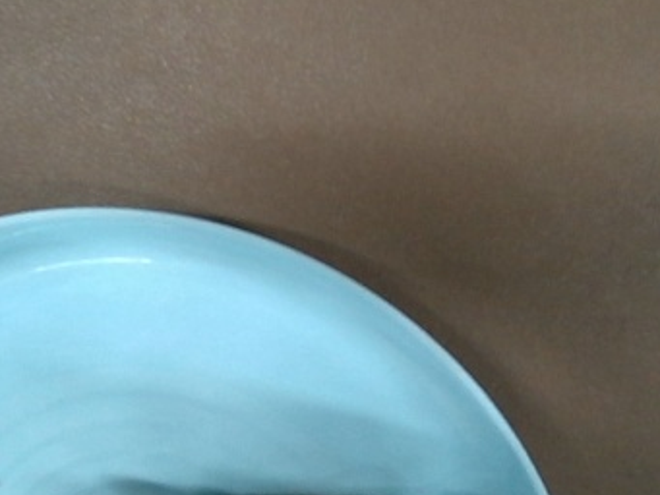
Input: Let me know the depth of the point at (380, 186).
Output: 15.3 cm from the camera.
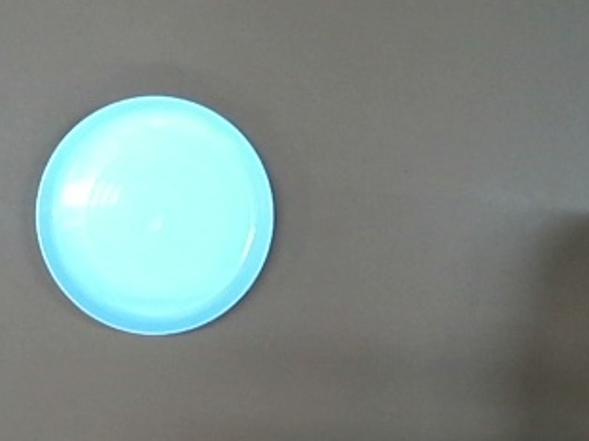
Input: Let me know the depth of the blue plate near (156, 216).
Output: 58.0 cm from the camera.
